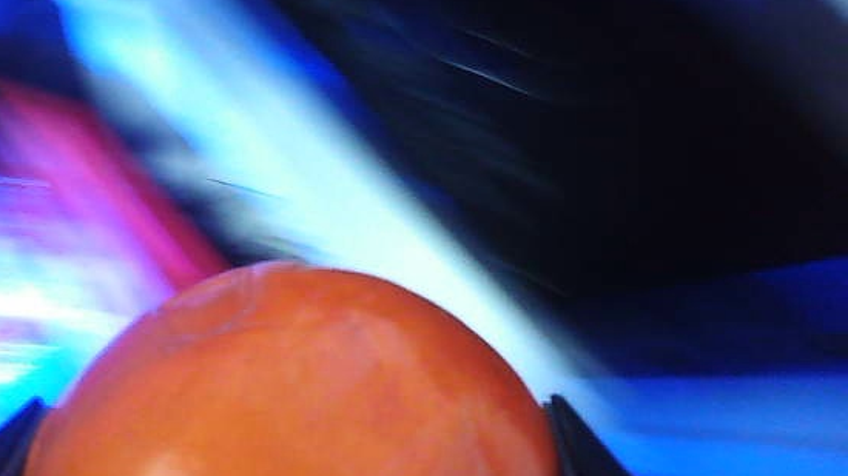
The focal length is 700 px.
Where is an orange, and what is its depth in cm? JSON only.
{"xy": [284, 384], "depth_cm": 7.9}
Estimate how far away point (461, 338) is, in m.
0.092
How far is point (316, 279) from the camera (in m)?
0.093
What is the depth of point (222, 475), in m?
0.072
